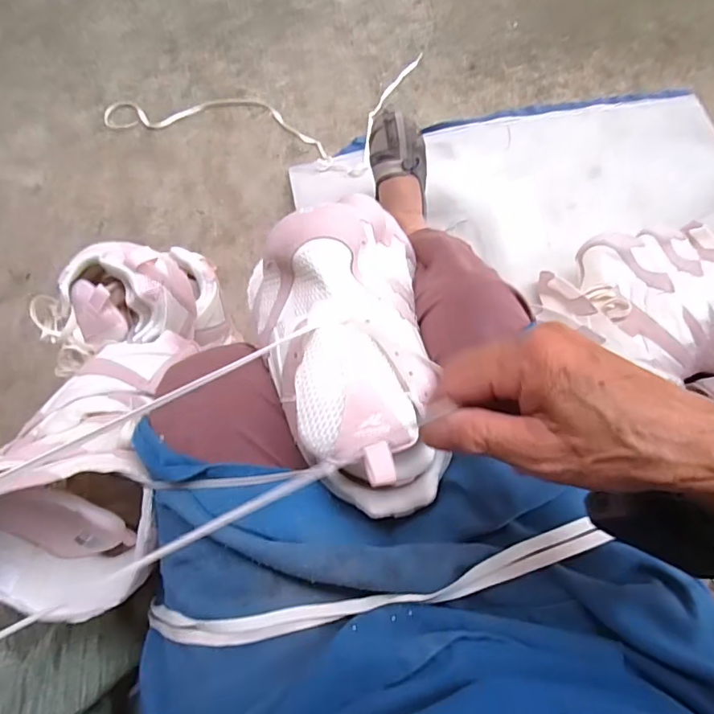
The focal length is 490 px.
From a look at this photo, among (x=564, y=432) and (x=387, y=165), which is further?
(x=387, y=165)

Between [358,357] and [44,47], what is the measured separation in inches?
43.87

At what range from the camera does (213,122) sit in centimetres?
93.9

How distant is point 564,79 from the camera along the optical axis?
0.943m

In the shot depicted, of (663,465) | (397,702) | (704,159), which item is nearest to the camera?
(663,465)

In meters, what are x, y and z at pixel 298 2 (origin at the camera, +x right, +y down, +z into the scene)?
(-0.122, -0.744, 1.027)

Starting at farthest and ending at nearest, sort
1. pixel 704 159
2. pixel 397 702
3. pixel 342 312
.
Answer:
1. pixel 704 159
2. pixel 342 312
3. pixel 397 702

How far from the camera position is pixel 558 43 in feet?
3.198

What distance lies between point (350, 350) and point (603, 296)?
50.3 cm

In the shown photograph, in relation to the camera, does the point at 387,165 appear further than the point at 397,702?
Yes

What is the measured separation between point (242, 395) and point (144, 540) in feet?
0.429

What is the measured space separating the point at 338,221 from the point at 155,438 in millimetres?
213

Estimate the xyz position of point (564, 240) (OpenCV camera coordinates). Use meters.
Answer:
(0.351, -0.198, 0.828)

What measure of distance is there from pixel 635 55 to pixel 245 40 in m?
0.769

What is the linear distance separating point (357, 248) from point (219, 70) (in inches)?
31.88

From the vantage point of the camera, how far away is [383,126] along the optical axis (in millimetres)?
705

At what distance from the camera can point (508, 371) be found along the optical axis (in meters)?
0.211

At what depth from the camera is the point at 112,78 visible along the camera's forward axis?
970 millimetres

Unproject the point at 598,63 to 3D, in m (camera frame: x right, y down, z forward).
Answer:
(0.470, -0.572, 0.953)

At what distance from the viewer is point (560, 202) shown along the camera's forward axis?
0.861 metres

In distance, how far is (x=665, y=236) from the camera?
734 millimetres

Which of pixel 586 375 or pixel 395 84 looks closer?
pixel 586 375

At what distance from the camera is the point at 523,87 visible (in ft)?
3.085
